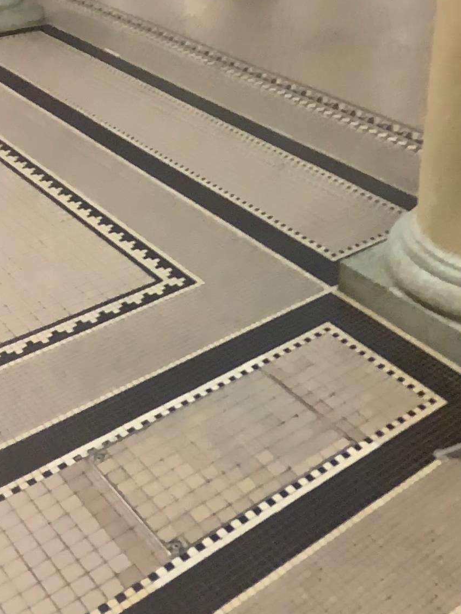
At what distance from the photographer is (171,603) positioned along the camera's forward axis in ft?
6.01

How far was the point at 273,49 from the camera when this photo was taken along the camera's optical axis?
15.8 ft

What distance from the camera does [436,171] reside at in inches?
95.0

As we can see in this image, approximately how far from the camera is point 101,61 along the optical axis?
4.84 m

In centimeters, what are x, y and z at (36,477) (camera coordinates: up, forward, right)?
(-41, 215, -46)

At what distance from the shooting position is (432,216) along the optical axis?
2467 millimetres

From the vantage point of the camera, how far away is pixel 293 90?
4382 mm

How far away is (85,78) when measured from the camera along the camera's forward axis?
4621 millimetres

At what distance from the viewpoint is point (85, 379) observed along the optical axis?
247 cm

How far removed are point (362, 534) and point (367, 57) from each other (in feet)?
10.9

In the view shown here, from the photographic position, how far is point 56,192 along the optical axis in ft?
11.4

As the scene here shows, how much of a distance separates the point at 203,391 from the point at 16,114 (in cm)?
234

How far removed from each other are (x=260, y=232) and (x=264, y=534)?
1.39m

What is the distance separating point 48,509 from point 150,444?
30 cm

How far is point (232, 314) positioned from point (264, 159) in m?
1.20

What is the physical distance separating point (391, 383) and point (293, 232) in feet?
2.97

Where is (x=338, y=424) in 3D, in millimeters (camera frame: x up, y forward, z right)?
(-304, 2270, 282)

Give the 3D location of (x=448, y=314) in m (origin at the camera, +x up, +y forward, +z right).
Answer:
(-0.02, 2.45, 0.63)
